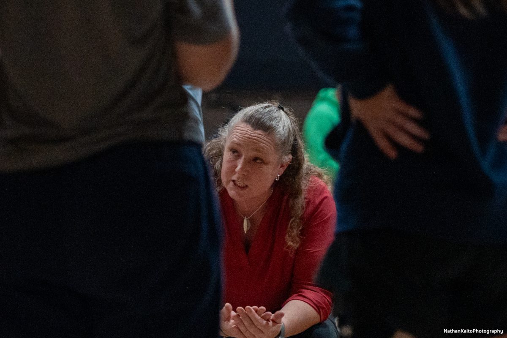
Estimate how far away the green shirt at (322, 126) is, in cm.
757.2
